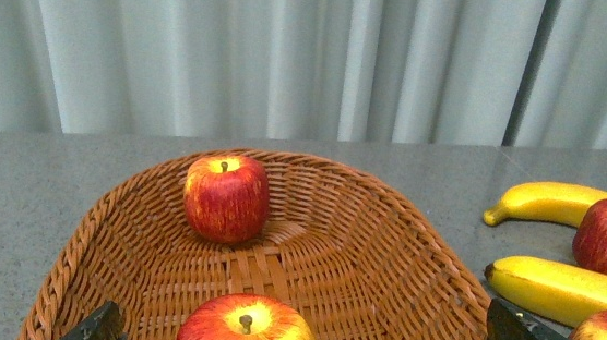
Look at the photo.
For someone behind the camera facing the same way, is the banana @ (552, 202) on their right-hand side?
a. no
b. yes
b. yes
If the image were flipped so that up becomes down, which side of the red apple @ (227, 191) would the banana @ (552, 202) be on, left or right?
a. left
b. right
b. right
